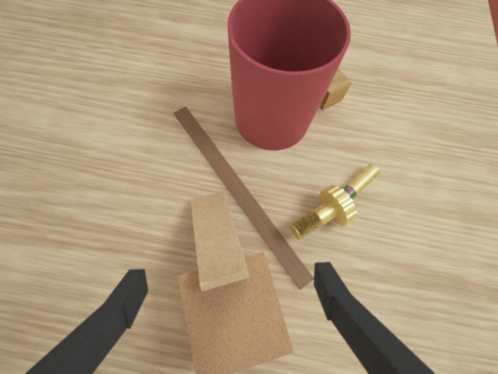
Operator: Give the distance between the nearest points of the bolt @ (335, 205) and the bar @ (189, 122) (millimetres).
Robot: 14 mm
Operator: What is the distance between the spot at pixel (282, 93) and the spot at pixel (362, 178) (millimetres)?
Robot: 156 mm
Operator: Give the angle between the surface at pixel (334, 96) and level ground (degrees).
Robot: 90°
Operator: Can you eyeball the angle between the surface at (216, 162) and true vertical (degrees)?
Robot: 90°
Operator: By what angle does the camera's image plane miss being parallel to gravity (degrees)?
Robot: 69°
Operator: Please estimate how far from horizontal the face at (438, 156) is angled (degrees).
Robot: 0°
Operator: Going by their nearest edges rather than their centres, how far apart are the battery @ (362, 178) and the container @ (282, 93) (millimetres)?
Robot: 84 mm
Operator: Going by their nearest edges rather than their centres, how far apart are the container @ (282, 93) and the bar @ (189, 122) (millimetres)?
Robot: 39 mm
